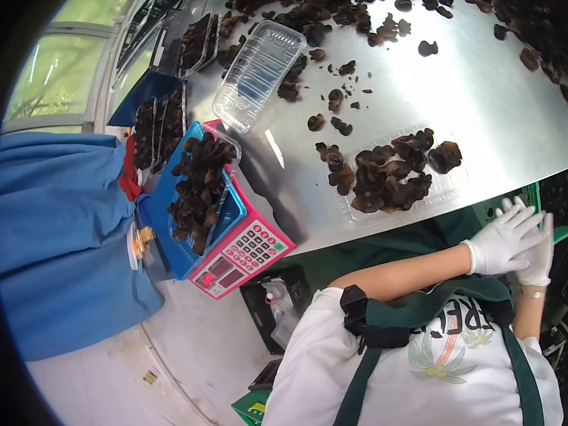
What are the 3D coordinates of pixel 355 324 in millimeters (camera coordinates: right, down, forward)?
(79, 132, 223)

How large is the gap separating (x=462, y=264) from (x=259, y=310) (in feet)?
4.65

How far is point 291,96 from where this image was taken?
1.241 ft

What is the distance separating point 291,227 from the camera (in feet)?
1.44

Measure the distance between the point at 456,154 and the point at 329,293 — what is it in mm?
285

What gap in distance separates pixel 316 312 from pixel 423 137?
294 mm

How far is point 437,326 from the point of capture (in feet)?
0.54

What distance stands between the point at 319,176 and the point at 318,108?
0.416 ft

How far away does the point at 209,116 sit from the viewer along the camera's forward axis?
508mm

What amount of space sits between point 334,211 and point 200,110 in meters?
0.46

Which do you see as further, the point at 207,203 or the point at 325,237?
the point at 325,237

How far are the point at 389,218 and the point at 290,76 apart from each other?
1.083 feet

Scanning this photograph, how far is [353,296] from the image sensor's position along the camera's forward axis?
0.24m

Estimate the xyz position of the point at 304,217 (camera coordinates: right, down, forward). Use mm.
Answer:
(44, 10, 459)

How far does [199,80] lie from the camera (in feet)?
1.74

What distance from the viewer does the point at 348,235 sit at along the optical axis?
35.7 centimetres

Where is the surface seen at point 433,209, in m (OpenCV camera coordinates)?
(0.236, -0.007, 0.289)

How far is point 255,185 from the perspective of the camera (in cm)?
46.4

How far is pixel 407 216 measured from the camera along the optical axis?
301 millimetres
